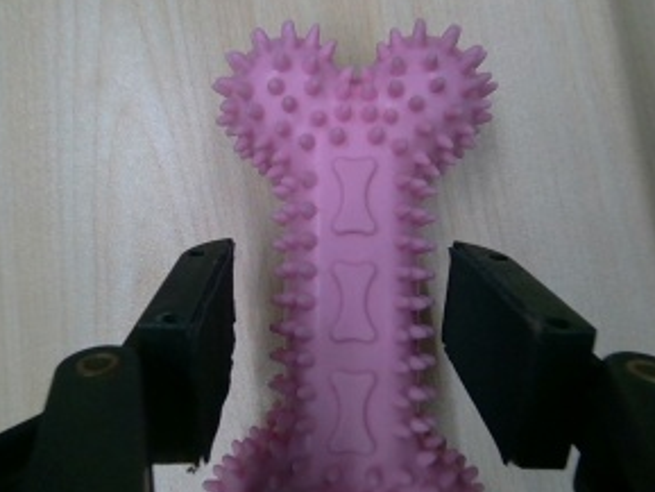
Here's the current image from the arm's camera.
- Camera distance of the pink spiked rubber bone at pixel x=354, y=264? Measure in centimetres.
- 9.7cm, roughly.
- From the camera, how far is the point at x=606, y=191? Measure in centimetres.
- I'd say 12.6cm.
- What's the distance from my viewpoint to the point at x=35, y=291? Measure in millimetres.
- 123mm from the camera.
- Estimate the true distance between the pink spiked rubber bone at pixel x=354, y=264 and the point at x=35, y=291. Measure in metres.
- Estimated: 0.086m.
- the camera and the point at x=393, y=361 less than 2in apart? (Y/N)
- N
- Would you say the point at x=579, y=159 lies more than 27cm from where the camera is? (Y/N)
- N
